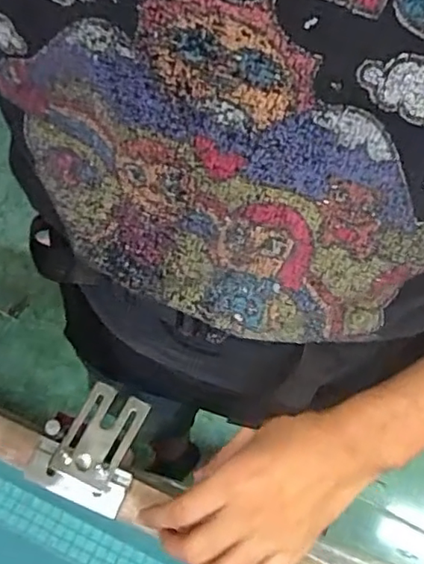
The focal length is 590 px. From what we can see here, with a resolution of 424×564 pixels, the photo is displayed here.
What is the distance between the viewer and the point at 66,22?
0.700 ft

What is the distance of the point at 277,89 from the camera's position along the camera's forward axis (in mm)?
208

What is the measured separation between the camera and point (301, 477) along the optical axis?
364 millimetres

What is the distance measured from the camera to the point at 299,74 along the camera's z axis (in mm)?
198

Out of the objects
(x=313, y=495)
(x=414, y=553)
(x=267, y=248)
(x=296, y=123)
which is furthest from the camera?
(x=414, y=553)

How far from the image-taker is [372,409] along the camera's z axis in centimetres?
36.7

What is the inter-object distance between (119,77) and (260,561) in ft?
0.989

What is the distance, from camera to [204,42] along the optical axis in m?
0.204

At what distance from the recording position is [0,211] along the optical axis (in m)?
1.861

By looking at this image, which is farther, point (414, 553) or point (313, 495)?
point (414, 553)

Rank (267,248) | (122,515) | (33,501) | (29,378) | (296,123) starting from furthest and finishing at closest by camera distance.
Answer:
1. (29,378)
2. (33,501)
3. (122,515)
4. (267,248)
5. (296,123)

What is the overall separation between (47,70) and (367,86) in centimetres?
12.7

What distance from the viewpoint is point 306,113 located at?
0.209 meters

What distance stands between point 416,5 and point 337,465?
27.7 cm

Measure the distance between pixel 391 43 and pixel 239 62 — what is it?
0.053m

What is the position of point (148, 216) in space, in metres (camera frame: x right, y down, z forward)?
(-0.030, -0.031, 0.282)

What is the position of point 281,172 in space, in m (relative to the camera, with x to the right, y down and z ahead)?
(0.027, -0.042, 0.231)

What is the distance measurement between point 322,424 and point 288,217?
0.176m

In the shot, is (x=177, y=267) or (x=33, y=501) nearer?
(x=177, y=267)

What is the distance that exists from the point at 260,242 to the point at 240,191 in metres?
0.027

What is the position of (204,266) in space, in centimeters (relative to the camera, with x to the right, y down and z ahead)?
(-0.3, -0.7, 27.6)

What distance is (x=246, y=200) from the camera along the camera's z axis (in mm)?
244
